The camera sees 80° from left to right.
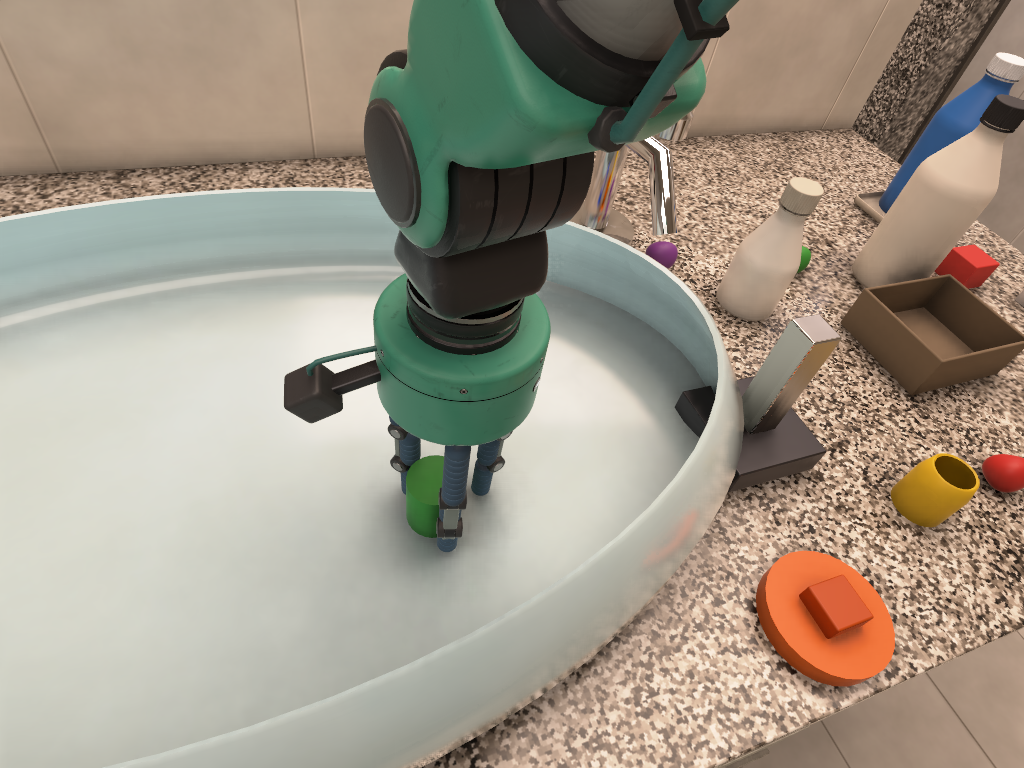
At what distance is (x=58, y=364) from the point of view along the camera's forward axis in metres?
0.544

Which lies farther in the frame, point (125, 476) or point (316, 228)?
point (316, 228)

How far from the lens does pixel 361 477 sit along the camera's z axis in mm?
508

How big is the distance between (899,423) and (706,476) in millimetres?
341

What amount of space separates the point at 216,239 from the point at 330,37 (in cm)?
30.8

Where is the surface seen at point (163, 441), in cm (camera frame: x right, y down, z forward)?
(-28.9, 4.8, 50.6)

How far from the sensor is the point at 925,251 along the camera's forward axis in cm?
73.4

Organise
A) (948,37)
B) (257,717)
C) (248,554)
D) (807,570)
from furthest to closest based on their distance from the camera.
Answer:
1. (948,37)
2. (807,570)
3. (248,554)
4. (257,717)

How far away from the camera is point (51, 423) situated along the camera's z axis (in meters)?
0.504

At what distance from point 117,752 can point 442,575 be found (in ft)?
0.722

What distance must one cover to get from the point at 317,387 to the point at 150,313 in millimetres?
376

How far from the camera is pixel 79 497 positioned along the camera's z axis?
46.5cm

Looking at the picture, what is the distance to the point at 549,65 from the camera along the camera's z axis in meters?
0.169

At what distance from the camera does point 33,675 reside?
0.384 metres

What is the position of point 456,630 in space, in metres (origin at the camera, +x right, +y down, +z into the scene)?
(-0.040, 0.176, 0.435)

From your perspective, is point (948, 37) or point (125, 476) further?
point (948, 37)

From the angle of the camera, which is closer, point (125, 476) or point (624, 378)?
point (125, 476)

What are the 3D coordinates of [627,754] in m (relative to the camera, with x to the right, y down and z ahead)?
(0.077, 0.246, 0.405)

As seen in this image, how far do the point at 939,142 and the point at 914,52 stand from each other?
58.8 centimetres

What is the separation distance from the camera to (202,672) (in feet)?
1.302

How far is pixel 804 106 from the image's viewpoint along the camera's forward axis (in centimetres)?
106.7

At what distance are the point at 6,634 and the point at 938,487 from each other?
2.348ft

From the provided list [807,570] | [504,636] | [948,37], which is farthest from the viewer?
[948,37]
